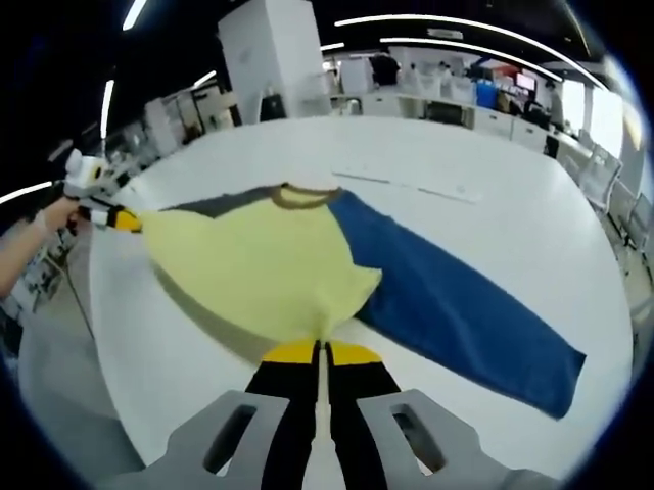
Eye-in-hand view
(1) Estimate how far from the lens the blue sleeve at pixel <460, 305> is.
Solution: Close to 183mm.
(2) Estimate how far from the lens point <452, 139> is.
Solution: Close to 545mm.
(3) Estimate how far from the lens point <465, 192> is.
Solution: Close to 325mm.
(4) Estimate how far from the lens point <445, 131> is.
Solution: Close to 610mm.
(5) Estimate how far from the lens point <489, 189> is.
Solution: Close to 323mm.
